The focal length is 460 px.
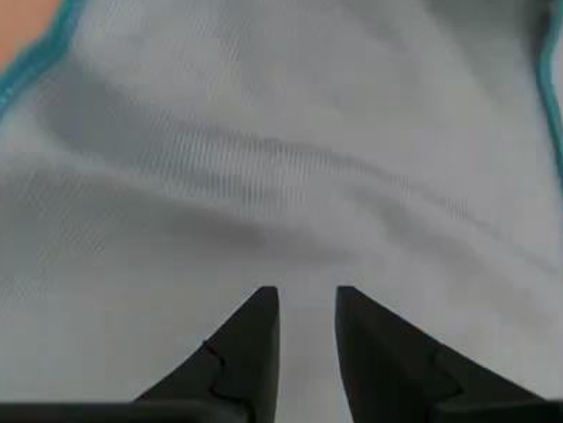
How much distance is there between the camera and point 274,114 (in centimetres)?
13.9

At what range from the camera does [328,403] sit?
0.133 m

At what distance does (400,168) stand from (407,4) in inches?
2.30

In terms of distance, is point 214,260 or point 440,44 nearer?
point 214,260

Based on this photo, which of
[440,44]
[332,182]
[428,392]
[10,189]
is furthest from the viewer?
[440,44]

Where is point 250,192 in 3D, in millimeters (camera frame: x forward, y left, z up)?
(133, 9, 5)

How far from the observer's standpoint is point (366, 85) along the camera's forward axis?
151mm

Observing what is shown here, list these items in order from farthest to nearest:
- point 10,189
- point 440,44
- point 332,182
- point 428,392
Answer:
point 440,44 → point 332,182 → point 10,189 → point 428,392

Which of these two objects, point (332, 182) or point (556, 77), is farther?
point (556, 77)

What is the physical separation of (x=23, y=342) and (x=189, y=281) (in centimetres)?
4.4

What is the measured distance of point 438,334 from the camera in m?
0.149

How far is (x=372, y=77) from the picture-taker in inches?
5.99

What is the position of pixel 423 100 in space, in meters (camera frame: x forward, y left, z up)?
(0.158, -0.048, 0.037)

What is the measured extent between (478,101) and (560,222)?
5.4 centimetres

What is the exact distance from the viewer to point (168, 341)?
0.122 meters

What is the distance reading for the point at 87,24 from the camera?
12.7 cm

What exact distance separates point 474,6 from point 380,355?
148mm

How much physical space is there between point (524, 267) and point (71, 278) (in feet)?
0.481

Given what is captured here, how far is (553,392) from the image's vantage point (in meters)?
0.160

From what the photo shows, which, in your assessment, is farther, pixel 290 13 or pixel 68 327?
pixel 290 13

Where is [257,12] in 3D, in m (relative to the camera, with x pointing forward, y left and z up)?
(0.144, 0.008, 0.061)

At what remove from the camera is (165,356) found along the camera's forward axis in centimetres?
12.1
